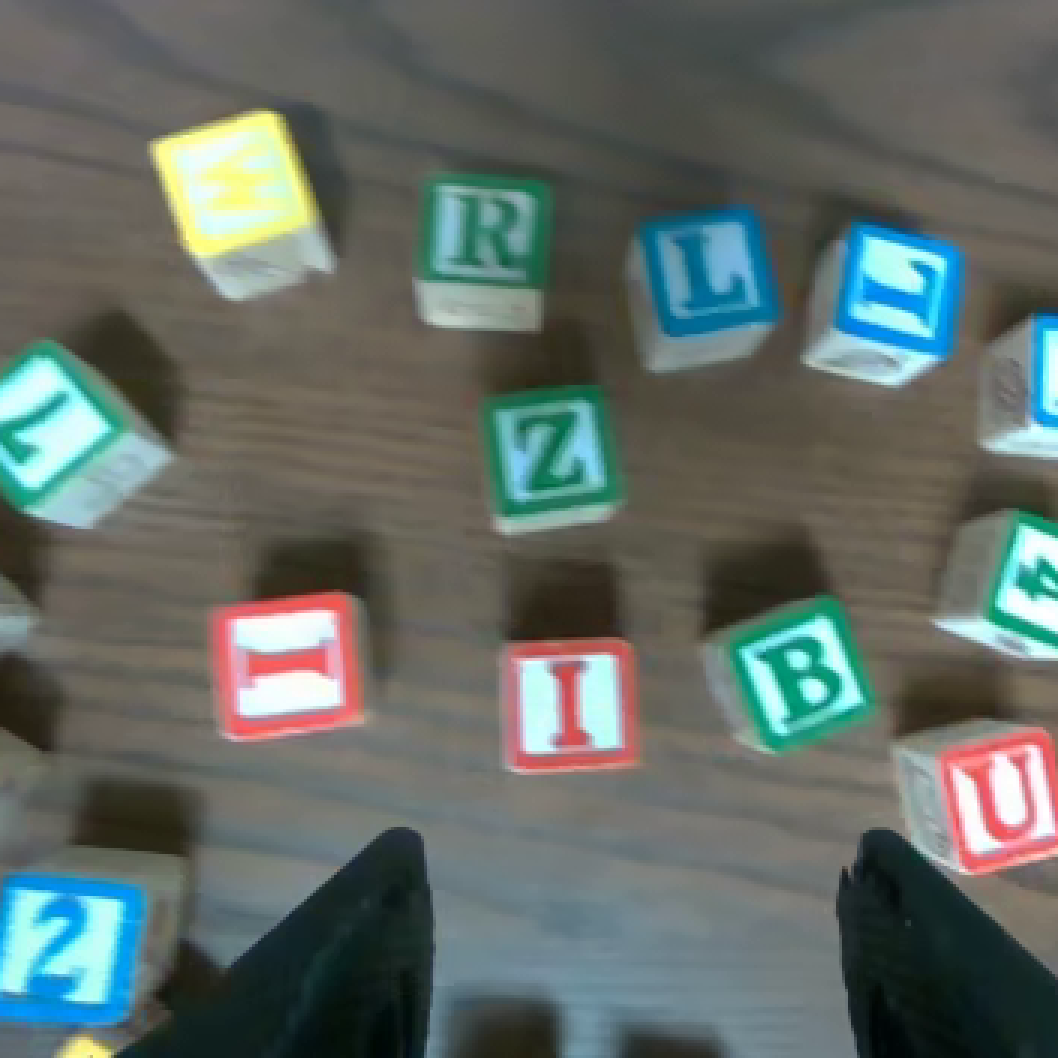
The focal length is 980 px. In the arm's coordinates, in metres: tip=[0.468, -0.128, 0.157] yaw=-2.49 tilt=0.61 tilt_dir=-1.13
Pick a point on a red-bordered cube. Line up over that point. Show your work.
Red-bordered cube: pixel (572, 734)
Where the gripper would land: (541, 769)
Error right in the image ≈ 0.007 m
Error up in the image ≈ 0.007 m
Image right, in the arm's axes = (cos(yaw), sin(yaw)) = (cos(-2.49), sin(-2.49)) = (-0.795, -0.606)
Image up, in the arm's axes = (-sin(yaw), cos(yaw)) = (0.606, -0.795)
Move = error right · image right + error up · image up = 0.007 · (-0.795, -0.606) + 0.007 · (0.606, -0.795) = (-0.001, -0.010) m
Goal = tip + move = (0.468, -0.128) + (-0.001, -0.010) = (0.467, -0.138) m
Distance to move = √((-0.001)² + (-0.010)²) = 0.010 m
Lined up to begin with (within 0.02 m)? 0.010 < 0.02, so yes
